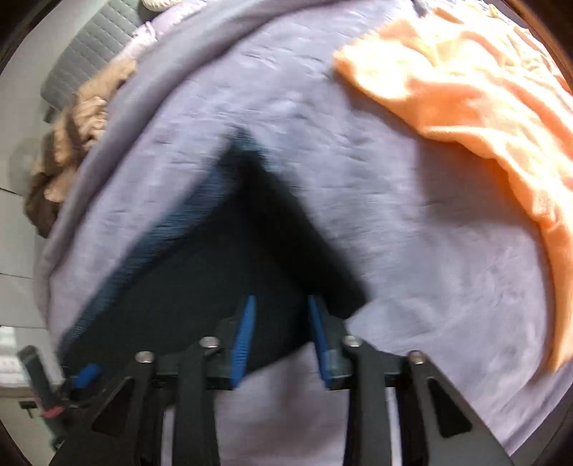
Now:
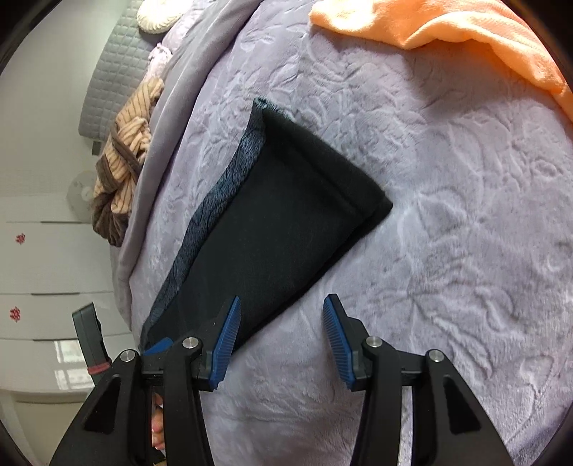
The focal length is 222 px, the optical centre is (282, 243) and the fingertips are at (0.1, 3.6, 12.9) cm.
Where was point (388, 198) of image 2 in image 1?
[363, 291]
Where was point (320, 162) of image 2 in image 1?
[298, 229]
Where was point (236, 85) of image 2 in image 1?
[220, 103]
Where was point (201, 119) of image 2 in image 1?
[166, 127]
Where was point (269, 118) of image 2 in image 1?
[249, 158]
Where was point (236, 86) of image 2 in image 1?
[220, 105]
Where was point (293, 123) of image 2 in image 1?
[276, 174]
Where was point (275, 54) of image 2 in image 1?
[275, 82]
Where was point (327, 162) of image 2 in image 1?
[306, 232]
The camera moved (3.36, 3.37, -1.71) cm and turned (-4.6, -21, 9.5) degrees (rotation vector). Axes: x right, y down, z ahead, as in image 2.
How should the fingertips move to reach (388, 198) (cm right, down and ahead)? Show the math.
Match in image 1: (363, 291)
Lens distortion: large, but it has little effect on this depth
Without the rotation = (363, 291) rotated by (4.6, 21, -9.5) degrees = (481, 257)
Parallax in x = 481 - 388 = 93 px
Pixels from centre = 481 - 282 = 199 px
Depth = (focal length * move right - pixels from centre * move ahead) / parallax = (222 * 3.36 - 199 * (-1.71)) / 93 = (745.92 - (-340.29)) / 93 = 1086.21 / 93 = 11.7 cm
Right of the camera: about 6.2 cm
Down from the camera: about -2.6 cm
From the fingertips = (right, down, depth) - fingertips = (6.2, -2.6, 11.7) - (0.1, 3.6, 12.9) = (6.1, -6.2, -1.2) cm
Would closing now pinch that exact spot? no
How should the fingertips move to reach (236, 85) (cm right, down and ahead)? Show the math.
Match in image 1: (220, 103)
Lens distortion: too large to triangulate
Depth by eye: about 20.8 cm
Right of the camera: about -5.5 cm
Down from the camera: about -18.6 cm
From the fingertips = (right, down, depth) - fingertips = (-5.5, -18.6, 20.8) - (0.1, 3.6, 12.9) = (-5.6, -22.2, 7.9) cm
Would closing now pinch that exact spot? no
